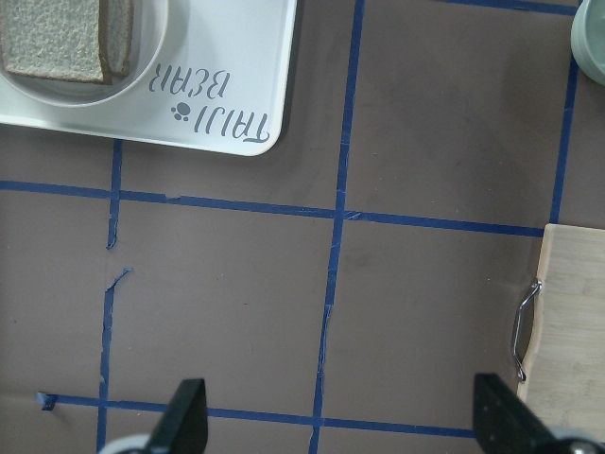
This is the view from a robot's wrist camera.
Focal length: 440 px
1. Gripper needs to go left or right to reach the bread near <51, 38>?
I'd say left.
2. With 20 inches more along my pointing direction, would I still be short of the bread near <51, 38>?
no
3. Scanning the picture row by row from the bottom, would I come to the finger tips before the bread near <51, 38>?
Yes.
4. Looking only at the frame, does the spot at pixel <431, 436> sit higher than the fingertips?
No.
